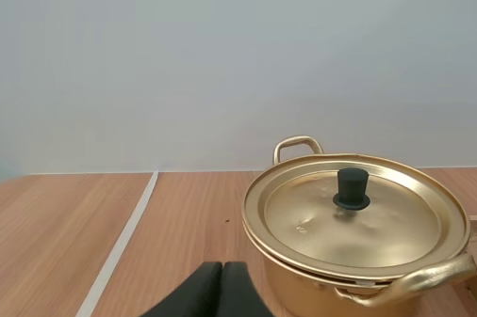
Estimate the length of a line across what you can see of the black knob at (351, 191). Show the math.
True span ≈ 3.3 cm
Opposite edges: (351, 167), (351, 210)
Apparent span = 210 − 167 = 43 px
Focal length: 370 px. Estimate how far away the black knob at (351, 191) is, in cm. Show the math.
Depth = focal length × true span ÷ apparent span = 370 × 3.3 ÷ 43 = 28.4 cm
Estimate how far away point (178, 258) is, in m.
0.352
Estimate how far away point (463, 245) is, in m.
0.241
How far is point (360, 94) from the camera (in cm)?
45.0
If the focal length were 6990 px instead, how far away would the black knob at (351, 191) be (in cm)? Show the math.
Depth = focal length × true span ÷ apparent span = 6990 × 3.3 ÷ 43 = 536.4 cm
